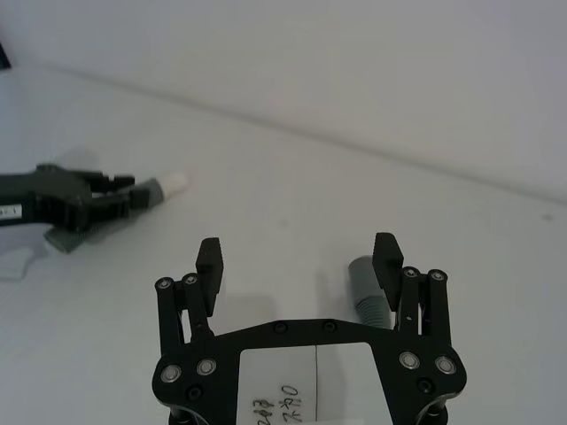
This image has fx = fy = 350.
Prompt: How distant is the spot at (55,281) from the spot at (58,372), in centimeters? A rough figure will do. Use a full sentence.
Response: A straight line from the spot at (58,372) to the spot at (55,281) would be 8 centimeters long.

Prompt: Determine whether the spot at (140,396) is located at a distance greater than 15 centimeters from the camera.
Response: Yes

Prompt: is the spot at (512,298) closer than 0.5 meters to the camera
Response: Yes

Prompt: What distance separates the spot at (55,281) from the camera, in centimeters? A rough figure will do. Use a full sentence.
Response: Along the camera's viewing axis, the spot at (55,281) is 30 centimeters out.

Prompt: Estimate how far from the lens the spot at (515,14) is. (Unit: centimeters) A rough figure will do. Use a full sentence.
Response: The spot at (515,14) lies at roughly 29 centimeters from the camera.

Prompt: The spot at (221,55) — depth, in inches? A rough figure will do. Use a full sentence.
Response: Looking through the camera, the spot at (221,55) is about 17 inches away.

